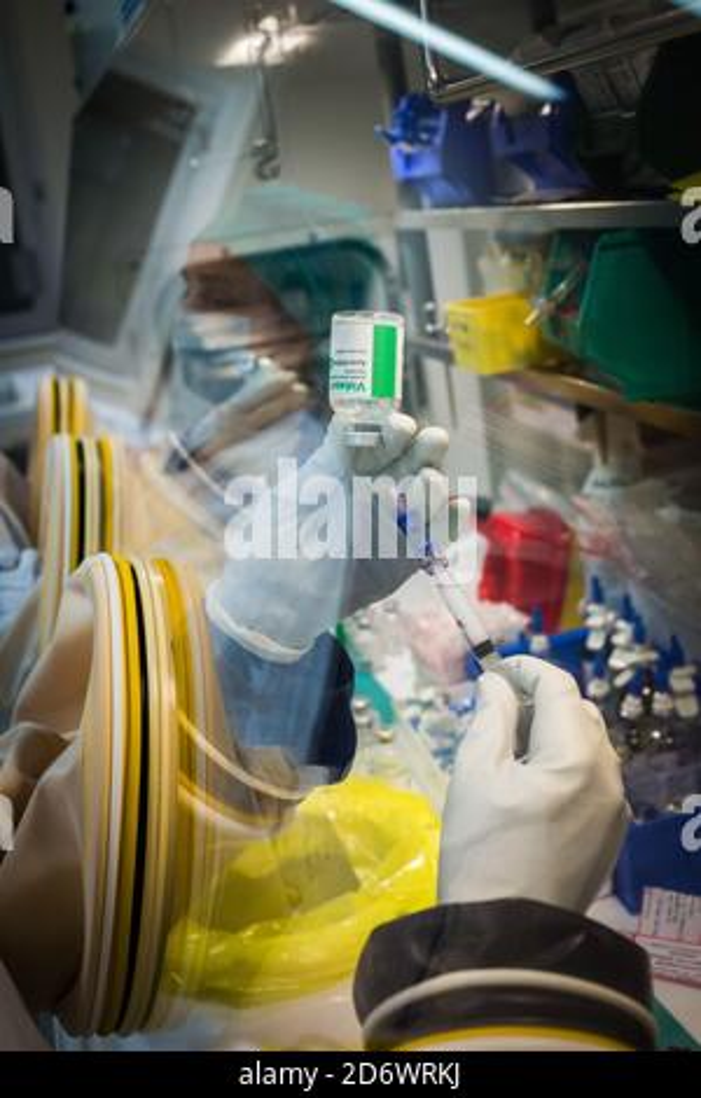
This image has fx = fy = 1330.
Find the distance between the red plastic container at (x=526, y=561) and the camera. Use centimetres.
113.8 cm
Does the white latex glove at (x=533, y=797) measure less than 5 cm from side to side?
no
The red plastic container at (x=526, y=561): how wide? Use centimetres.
10.5 cm
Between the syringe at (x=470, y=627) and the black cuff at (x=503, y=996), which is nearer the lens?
the black cuff
